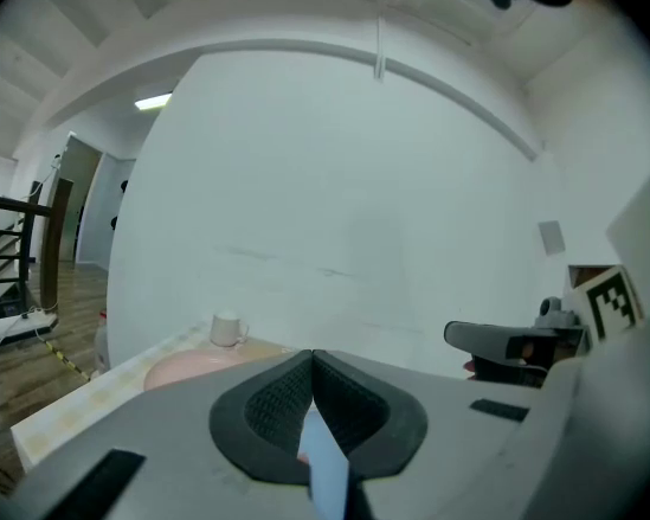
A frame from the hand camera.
Operator: How far is point (295, 224) from where the picture was taken?
[A] 23.1 in
[B] 46.3 in
[C] 92.8 in
[D] 186.1 in
Robot: [A] 23.1 in
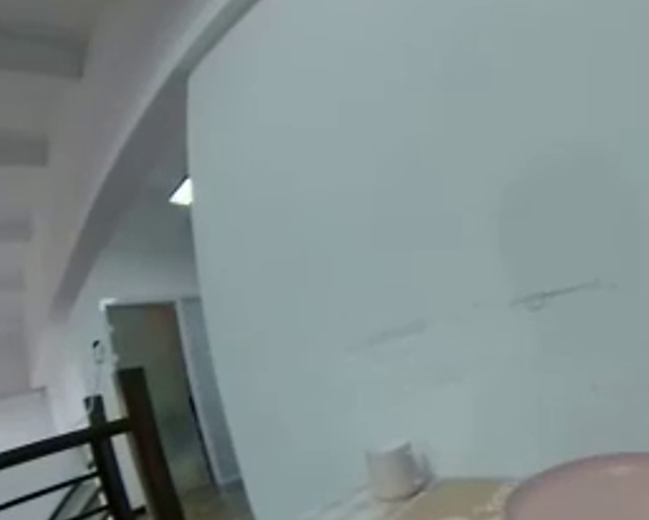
Operator: How far is point (190, 506) from where the picture was taken?
[A] 143.8 in
[B] 311.0 in
[C] 66.4 in
Robot: [A] 143.8 in
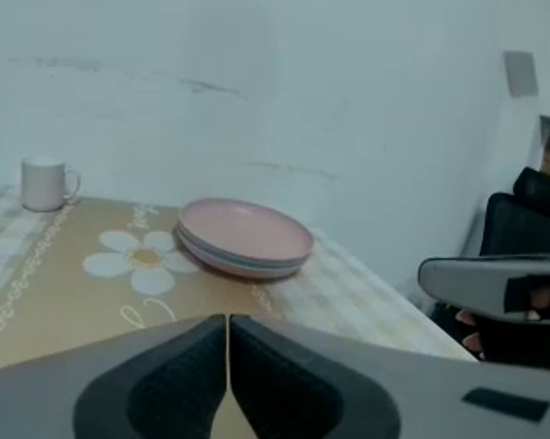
Operator: How far is point (150, 260) from where the picture was taken?
[A] 26.0 in
[B] 14.5 in
Robot: [B] 14.5 in
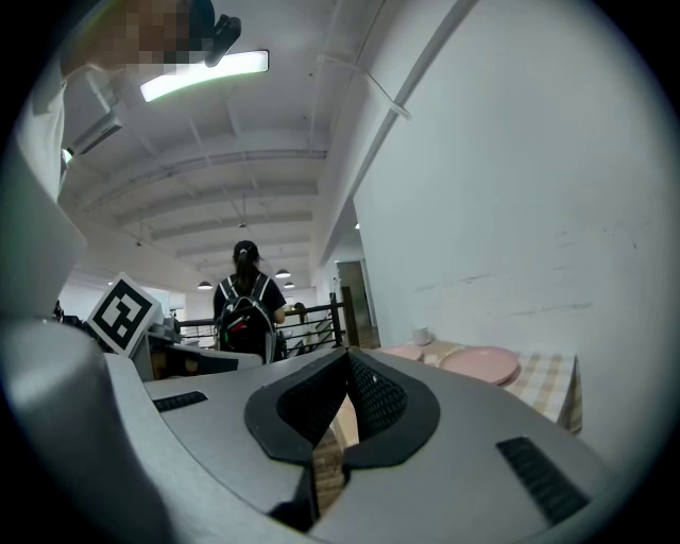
Operator: How far is point (355, 277) from where the picture was taken?
[A] 204.6 in
[B] 125.8 in
[C] 332.8 in
Robot: [A] 204.6 in
